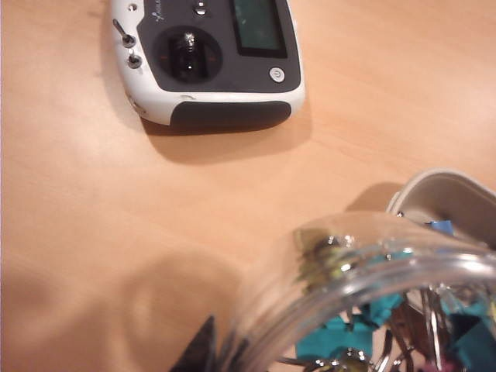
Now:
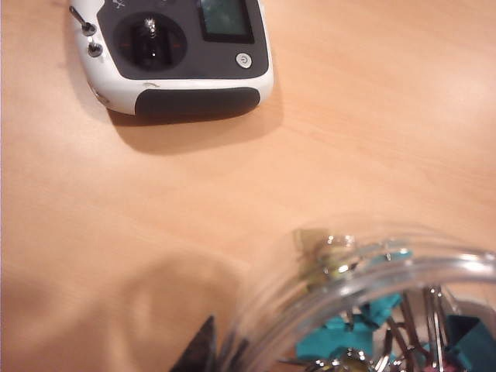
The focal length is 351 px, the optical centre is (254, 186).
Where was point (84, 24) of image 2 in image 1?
[124, 36]
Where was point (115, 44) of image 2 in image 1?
[154, 56]
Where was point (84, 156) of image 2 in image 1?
[118, 163]
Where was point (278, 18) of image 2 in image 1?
[309, 33]
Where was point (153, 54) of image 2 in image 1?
[189, 67]
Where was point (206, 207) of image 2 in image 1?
[234, 218]
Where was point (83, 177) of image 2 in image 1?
[116, 184]
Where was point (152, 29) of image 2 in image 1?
[190, 43]
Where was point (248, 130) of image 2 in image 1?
[277, 143]
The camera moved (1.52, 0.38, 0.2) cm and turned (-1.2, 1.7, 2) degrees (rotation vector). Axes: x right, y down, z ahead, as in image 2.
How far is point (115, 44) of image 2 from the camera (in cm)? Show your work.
Match in image 1: (154, 56)
Lens distortion: small
Without the rotation = (154, 56) rotated by (1.2, -1.7, -2) degrees = (137, 50)
Parallax in x = 137 - 115 = 22 px
Pixels from centre = 137 - 254 = -117 px
Depth = (focal length * move right - pixels from centre * move ahead) / parallax = (351 * 1.52 - (-117) * 0.2) / 22 = (533.52 - (-23.4)) / 22 = 556.92 / 22 = 25.3 cm
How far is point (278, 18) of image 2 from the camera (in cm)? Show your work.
Match in image 1: (309, 33)
Lens distortion: small
Without the rotation = (309, 33) rotated by (1.2, -1.7, -2) degrees = (293, 23)
Parallax in x = 293 - 278 = 15 px
Pixels from centre = 293 - 254 = 39 px
Depth = (focal length * move right - pixels from centre * move ahead) / parallax = (351 * 1.52 - 39 * 0.2) / 15 = (533.52 - 7.8) / 15 = 525.72 / 15 = 35.0 cm
